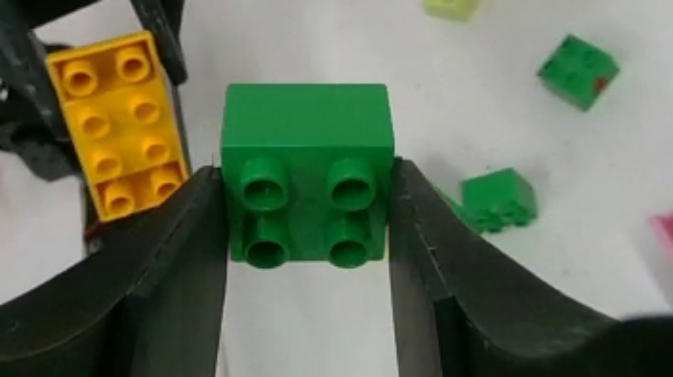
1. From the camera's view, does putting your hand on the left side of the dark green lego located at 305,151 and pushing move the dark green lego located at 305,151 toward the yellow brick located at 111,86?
no
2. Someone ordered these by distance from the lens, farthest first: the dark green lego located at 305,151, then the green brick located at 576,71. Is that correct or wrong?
wrong
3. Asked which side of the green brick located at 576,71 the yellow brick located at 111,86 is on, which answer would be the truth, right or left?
left
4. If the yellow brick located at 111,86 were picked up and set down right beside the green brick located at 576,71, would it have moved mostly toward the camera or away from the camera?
away from the camera
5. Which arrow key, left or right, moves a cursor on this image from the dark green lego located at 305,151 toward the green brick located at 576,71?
right
